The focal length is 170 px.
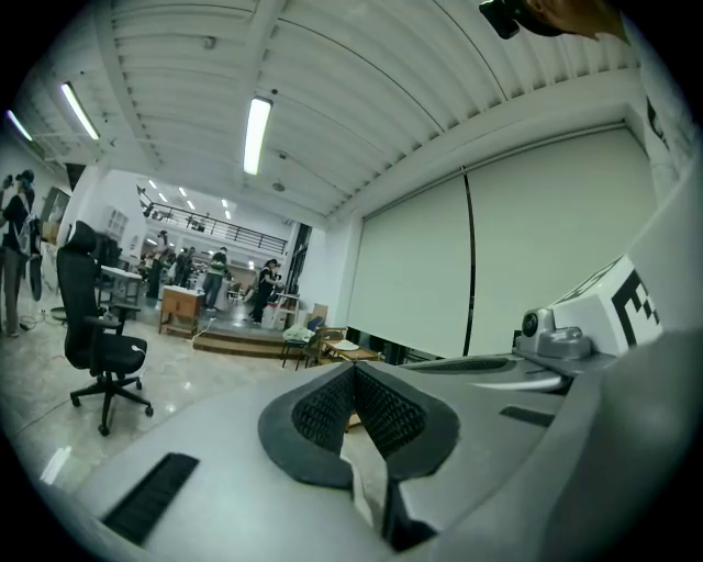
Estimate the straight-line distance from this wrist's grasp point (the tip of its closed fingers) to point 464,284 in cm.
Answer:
139.7

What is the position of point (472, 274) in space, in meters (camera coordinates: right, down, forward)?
(0.945, -0.028, 1.140)

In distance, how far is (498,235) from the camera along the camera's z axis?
1011 millimetres

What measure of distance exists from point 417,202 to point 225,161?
290.6cm

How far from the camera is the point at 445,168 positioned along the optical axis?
1.398m

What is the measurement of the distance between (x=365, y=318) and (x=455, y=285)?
48.02 inches

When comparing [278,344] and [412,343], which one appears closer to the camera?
[412,343]

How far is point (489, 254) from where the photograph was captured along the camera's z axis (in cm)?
105.5

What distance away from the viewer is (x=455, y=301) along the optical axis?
4.014 ft

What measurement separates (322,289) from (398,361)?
1.827 metres

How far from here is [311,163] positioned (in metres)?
1.978

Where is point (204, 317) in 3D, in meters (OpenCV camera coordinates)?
(-2.788, 0.741, 2.466)

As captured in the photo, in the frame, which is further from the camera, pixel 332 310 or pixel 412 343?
pixel 332 310

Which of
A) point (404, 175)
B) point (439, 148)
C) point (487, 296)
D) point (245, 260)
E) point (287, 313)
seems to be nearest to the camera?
point (487, 296)

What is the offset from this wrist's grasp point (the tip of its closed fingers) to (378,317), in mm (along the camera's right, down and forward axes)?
(296, 416, 1822)

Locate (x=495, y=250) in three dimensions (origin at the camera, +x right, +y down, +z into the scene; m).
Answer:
(1.082, -0.211, 1.017)

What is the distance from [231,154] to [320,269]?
2.541 metres

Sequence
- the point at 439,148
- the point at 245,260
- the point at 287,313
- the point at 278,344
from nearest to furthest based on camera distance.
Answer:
1. the point at 439,148
2. the point at 278,344
3. the point at 287,313
4. the point at 245,260

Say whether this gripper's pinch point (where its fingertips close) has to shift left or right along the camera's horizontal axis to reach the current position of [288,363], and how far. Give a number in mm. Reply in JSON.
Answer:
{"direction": "left", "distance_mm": 967}

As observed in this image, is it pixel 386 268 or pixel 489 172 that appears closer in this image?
pixel 489 172

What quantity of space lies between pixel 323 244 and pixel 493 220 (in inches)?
119.37

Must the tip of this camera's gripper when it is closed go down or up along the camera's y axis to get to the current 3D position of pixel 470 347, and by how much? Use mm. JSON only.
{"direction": "down", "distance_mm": 460}

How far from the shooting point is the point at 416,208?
1.780 metres

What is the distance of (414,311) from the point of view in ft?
5.054

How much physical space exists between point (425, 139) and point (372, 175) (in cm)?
85.8

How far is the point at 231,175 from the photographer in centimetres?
220.8

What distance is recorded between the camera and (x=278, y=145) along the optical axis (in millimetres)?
1675
